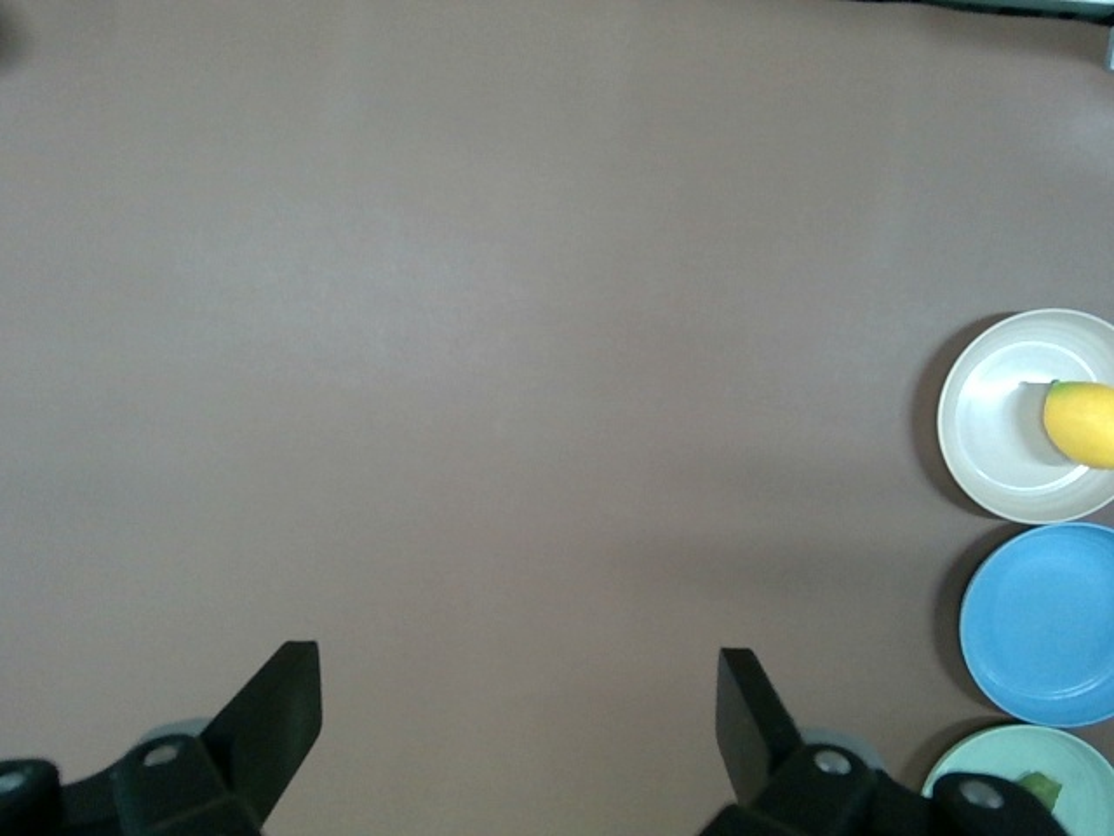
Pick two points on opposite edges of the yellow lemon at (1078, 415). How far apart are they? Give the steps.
Physical size: about 7.0 cm
Edges: (1078, 382), (1078, 460)
Apparent size = 460 - 382 = 78 px
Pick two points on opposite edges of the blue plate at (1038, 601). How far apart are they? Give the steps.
Physical size: about 18.9 cm
Edges: (1036, 528), (1036, 723)
Apparent size = 723 - 528 = 195 px
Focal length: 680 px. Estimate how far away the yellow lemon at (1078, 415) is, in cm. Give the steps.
Distance from the camera = focal length * physical size / apparent size = 680 * 7.0 / 78 = 61.0 cm
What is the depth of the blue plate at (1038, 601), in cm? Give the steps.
Distance from the camera = focal length * physical size / apparent size = 680 * 18.9 / 195 = 65.9 cm
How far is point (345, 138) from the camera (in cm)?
63.2
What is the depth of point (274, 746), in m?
0.13
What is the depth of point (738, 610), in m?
0.66
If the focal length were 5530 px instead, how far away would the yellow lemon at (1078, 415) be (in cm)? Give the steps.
Distance from the camera = focal length * physical size / apparent size = 5530 * 7.0 / 78 = 496.3 cm
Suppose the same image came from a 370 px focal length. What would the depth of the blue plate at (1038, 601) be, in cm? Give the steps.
Distance from the camera = focal length * physical size / apparent size = 370 * 18.9 / 195 = 35.9 cm
